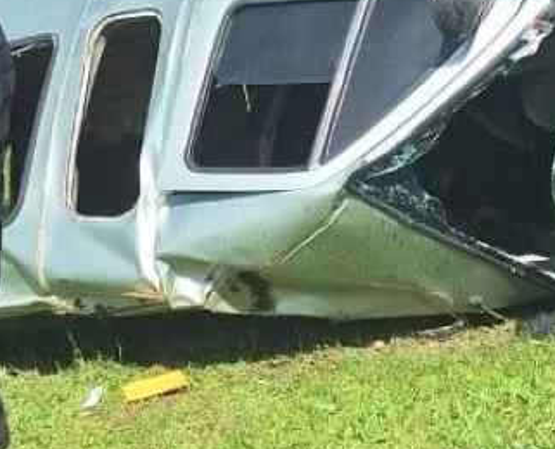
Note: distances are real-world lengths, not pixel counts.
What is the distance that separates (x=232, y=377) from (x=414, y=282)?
0.82 m

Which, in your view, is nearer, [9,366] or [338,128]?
[338,128]

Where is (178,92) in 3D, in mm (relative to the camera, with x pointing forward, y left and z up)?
(6096, 360, 484)

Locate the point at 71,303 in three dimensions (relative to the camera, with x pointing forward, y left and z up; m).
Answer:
(6.48, 0.78, -0.30)

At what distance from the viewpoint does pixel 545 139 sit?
239 inches

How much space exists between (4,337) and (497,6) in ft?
9.58

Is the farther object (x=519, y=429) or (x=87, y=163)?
(x=87, y=163)

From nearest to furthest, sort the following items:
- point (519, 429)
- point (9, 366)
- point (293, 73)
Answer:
point (519, 429)
point (293, 73)
point (9, 366)

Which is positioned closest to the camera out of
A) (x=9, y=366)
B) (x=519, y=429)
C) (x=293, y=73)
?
(x=519, y=429)

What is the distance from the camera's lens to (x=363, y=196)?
18.4 feet

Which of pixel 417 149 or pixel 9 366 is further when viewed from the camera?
pixel 9 366

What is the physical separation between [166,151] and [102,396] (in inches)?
39.0

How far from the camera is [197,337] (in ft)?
22.3

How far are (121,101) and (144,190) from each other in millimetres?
447

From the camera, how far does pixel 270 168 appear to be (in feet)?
18.9

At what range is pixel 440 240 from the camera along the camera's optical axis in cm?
577

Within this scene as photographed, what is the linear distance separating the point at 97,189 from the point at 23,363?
112 centimetres

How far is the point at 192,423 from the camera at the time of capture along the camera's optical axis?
575 centimetres

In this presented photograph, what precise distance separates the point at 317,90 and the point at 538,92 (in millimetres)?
785

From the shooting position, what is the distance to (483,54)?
5.43 m

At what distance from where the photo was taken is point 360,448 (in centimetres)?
511

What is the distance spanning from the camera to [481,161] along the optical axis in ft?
19.9

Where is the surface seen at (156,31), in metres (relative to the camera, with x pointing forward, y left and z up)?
(6.34, 0.46, 0.73)
